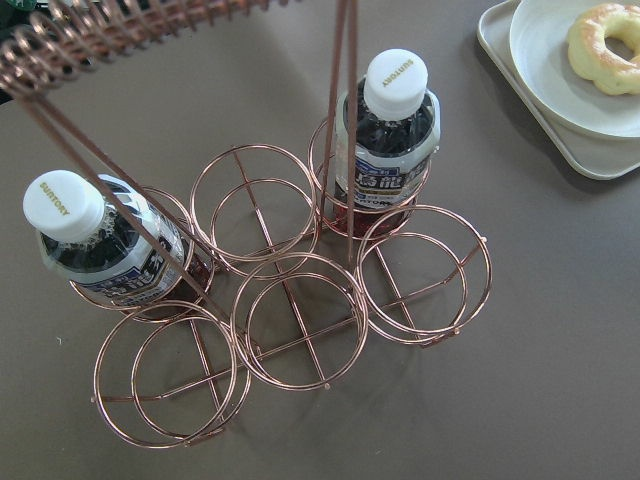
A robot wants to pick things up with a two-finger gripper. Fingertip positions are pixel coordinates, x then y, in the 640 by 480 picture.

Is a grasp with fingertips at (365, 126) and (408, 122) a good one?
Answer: No

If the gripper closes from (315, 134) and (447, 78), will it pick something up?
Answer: Yes

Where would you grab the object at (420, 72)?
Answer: [[330, 131], [442, 117]]

